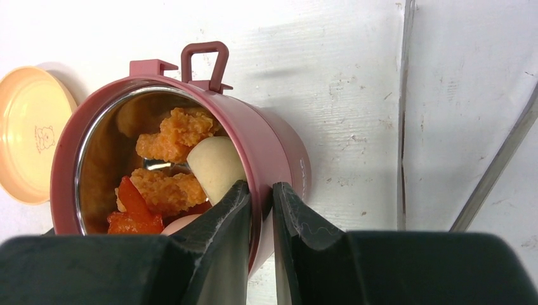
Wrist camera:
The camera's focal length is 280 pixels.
Moving straight along its axis, the tool tip reaches the level of the shallow yellow plate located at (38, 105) after 9 inches.
To reach the shallow yellow plate, the hand has to go left.
In this image, the maroon container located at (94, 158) sits on the gripper's left.
